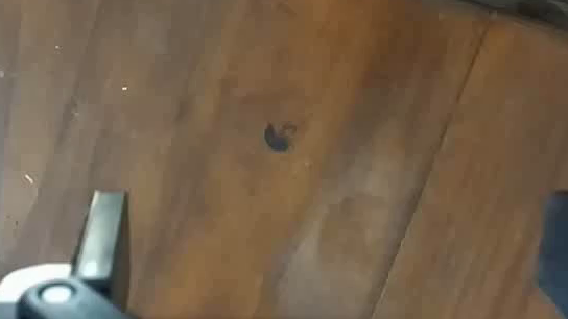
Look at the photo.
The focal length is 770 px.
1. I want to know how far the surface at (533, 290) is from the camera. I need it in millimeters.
512 millimeters
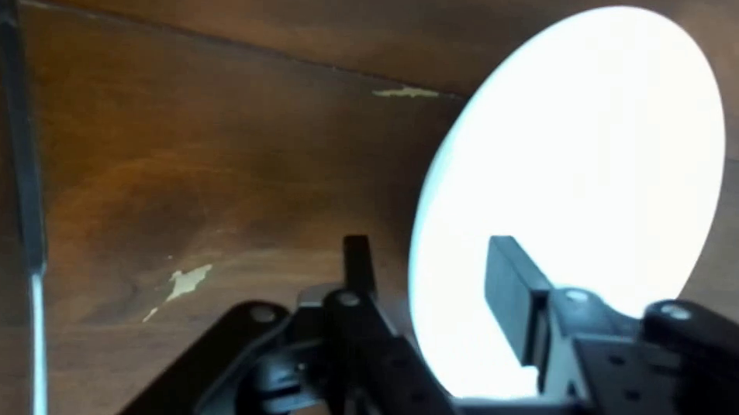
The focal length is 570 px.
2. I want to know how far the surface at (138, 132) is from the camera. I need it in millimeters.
141 millimeters
